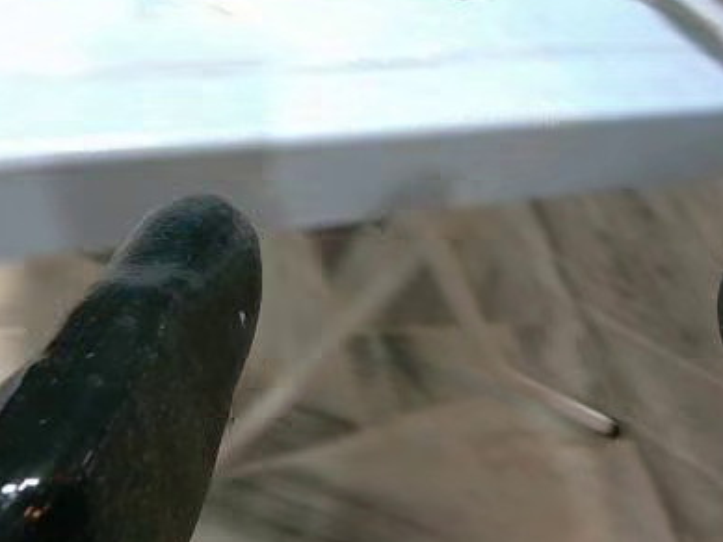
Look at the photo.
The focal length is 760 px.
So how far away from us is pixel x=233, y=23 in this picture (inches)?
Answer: 9.3 in.
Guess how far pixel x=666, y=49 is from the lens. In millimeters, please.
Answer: 265 mm.
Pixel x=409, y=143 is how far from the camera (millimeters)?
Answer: 221 mm.
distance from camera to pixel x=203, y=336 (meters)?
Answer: 0.082 m.
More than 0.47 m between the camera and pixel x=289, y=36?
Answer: No.
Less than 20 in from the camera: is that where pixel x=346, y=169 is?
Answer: Yes.
